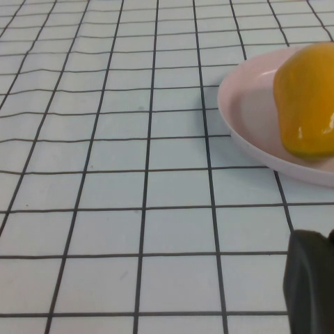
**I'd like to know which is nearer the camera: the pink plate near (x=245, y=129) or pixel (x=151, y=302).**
Pretty sure it's pixel (x=151, y=302).

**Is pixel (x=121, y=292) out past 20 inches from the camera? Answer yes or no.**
No

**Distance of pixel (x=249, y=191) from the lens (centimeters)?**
The depth is 30.5 centimeters.

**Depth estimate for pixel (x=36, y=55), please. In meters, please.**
0.489 meters, roughly.

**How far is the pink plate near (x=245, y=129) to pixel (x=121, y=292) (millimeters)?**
About 179 millimeters, straight-line.

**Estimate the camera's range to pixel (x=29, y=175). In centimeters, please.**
33.2 centimeters from the camera.

